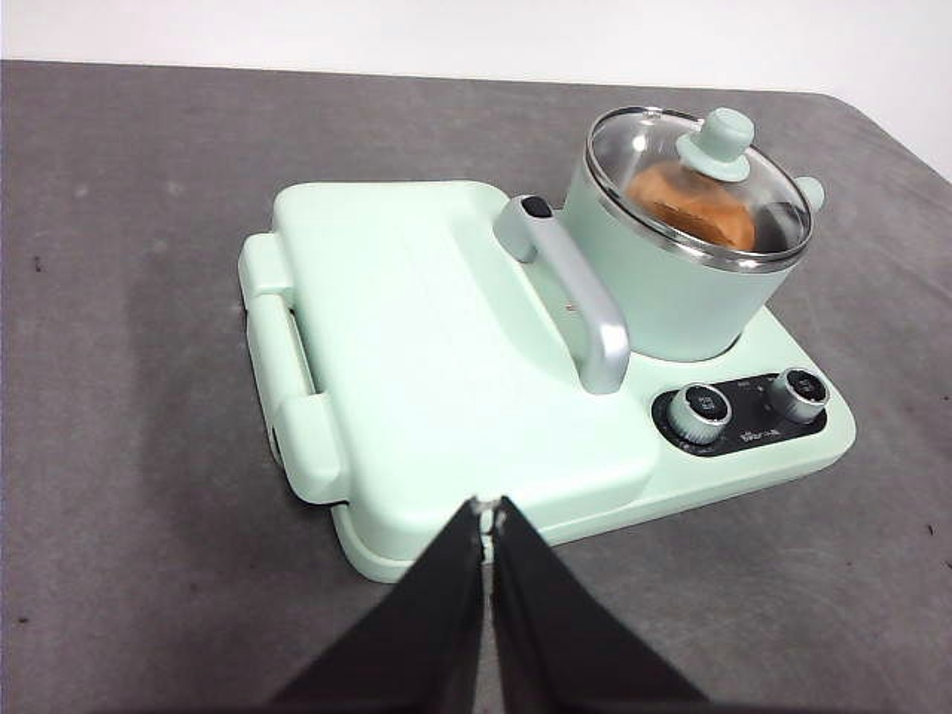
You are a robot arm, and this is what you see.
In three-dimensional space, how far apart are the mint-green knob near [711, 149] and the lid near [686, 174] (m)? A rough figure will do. 0.02
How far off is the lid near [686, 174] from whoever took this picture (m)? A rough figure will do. 0.43
